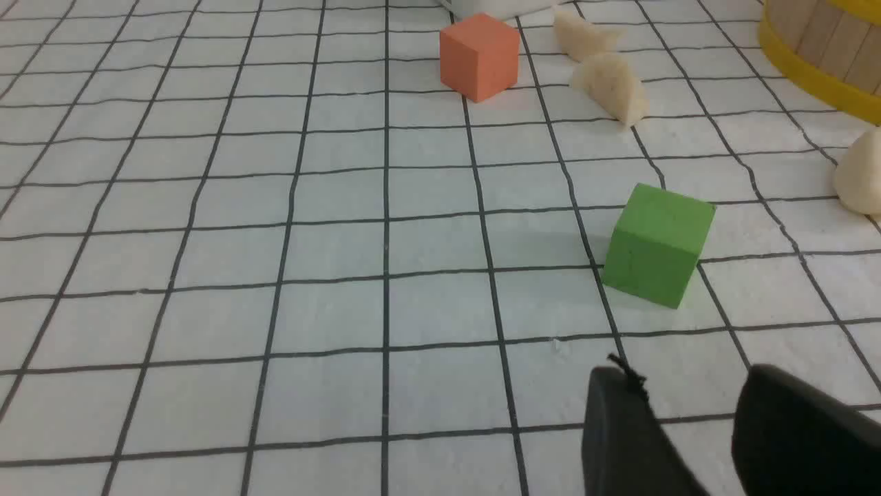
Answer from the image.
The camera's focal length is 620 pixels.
If a horizontal line swept down the image from its top edge, which would it touch first, the white dumpling @ (603, 78) or the green cube @ (662, 228)? the white dumpling
Would a person facing the camera need to reach to their right to get the white dumpling @ (603, 78)? no
Answer false or true: the green cube @ (662, 228) is to the left of the orange cube @ (478, 42). false
To increase the gap between the green cube @ (662, 228) and the orange cube @ (478, 42) by moving only the green cube @ (662, 228), do I sweep it right or left in the image? right
When rendering a z-buffer whose values increase with distance from the camera, which has the larger value, the white dumpling @ (603, 78) or the green cube @ (662, 228)? the white dumpling
If a robot cleared objects in order of distance from the camera, farthest first, would the green cube @ (662, 228) be cleared before the white dumpling @ (603, 78)? no
